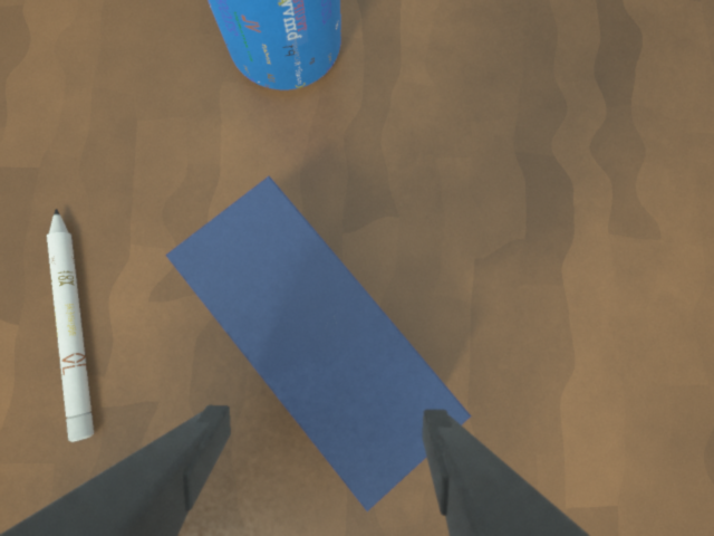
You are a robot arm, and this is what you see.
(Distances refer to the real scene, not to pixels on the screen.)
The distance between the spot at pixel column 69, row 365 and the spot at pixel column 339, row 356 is 0.143 m.
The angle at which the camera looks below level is 81°.
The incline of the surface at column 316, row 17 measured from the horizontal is 90°.
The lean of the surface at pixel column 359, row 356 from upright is 90°.
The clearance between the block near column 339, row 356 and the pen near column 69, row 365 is 0.067 m.
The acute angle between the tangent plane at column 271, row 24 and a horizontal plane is 90°.
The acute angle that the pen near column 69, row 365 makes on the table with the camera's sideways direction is 78°.
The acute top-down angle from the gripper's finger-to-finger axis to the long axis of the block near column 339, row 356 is 49°.
